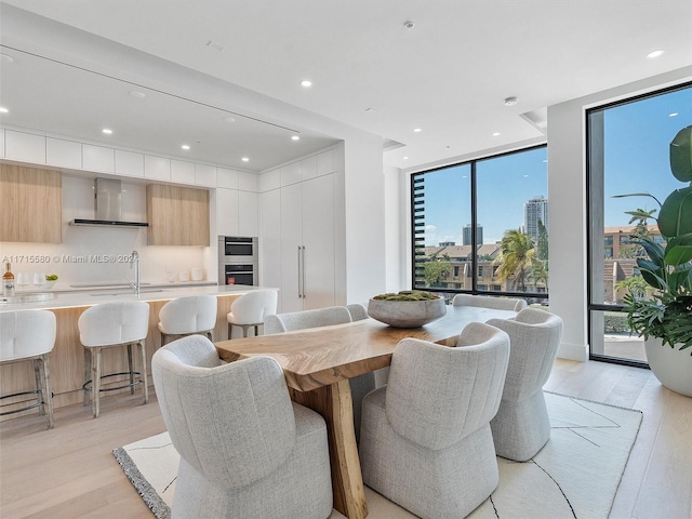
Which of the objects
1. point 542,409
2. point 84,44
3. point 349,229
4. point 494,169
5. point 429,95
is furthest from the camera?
point 494,169

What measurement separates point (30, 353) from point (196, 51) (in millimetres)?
2475

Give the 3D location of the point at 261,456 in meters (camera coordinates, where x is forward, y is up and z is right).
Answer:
(1.31, -0.68, -0.29)

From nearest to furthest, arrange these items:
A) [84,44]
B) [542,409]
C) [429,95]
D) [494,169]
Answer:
[542,409]
[84,44]
[429,95]
[494,169]

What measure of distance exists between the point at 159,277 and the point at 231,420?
17.4 feet

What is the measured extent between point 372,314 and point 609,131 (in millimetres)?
3664

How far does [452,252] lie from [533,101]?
297cm

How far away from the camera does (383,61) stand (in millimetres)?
3133

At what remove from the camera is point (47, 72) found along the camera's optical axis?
3033 mm

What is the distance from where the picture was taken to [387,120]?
4.45 metres

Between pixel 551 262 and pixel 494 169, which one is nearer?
pixel 551 262

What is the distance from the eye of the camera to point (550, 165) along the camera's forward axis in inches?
166

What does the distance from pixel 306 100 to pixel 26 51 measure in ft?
7.29

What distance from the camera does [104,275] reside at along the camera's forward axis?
541 cm

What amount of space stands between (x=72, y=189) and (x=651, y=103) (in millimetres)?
6968

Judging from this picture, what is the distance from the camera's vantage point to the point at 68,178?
509cm

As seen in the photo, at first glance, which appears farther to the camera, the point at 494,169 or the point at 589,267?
the point at 494,169

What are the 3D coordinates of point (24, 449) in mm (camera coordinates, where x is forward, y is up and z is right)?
(2316, -1167, -1979)

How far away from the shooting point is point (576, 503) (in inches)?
66.7

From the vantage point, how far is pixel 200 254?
20.5 ft

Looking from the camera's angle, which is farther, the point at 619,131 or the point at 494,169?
the point at 494,169

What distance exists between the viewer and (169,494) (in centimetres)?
182

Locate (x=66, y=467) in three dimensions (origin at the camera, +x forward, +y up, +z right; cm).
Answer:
(210, -116, -156)
